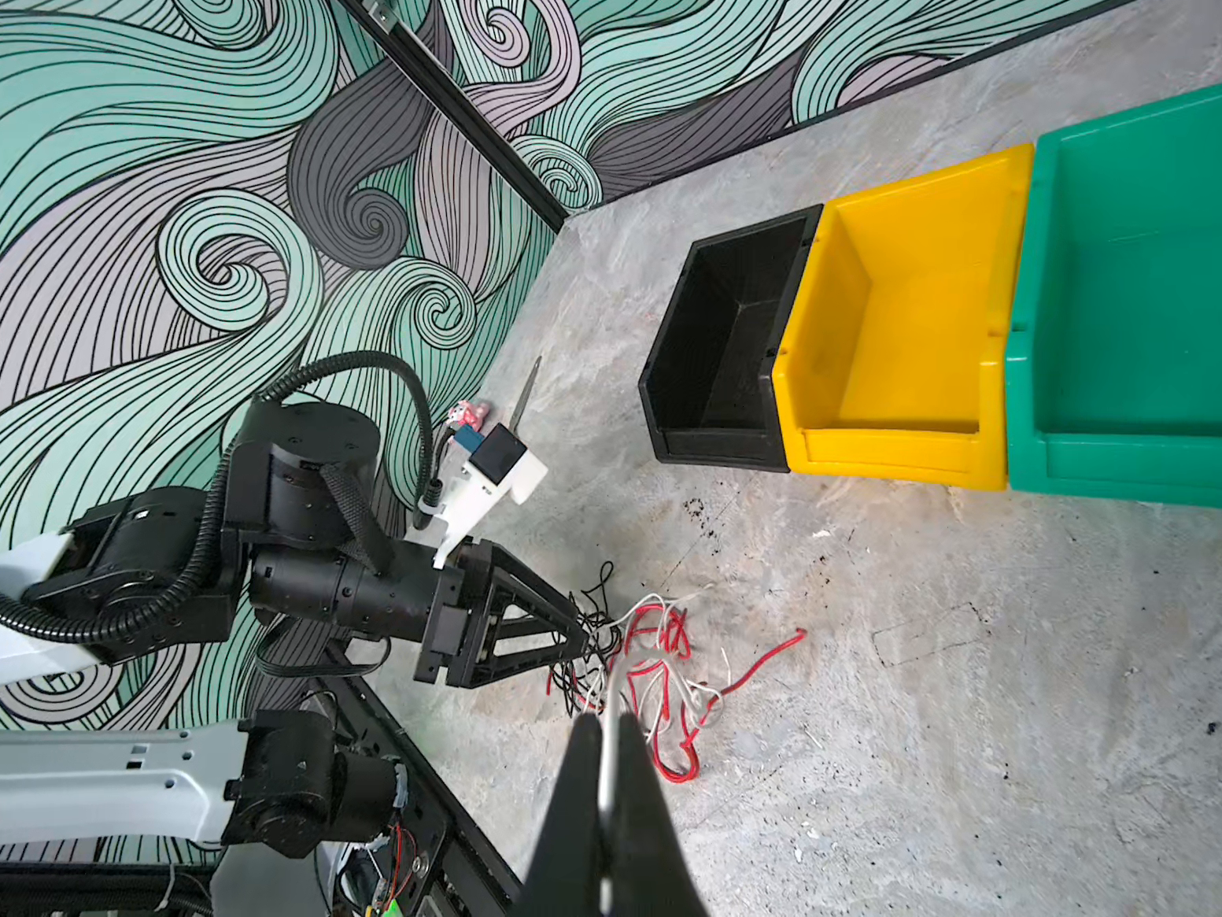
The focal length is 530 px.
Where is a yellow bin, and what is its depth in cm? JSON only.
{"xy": [894, 341], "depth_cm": 38.2}
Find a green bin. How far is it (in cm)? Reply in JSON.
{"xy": [1172, 344], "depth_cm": 27.5}
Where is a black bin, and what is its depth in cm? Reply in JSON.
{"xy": [705, 377], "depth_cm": 47.4}
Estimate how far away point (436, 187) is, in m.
0.817
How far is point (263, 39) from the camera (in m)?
0.658
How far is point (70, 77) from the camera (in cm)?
55.1
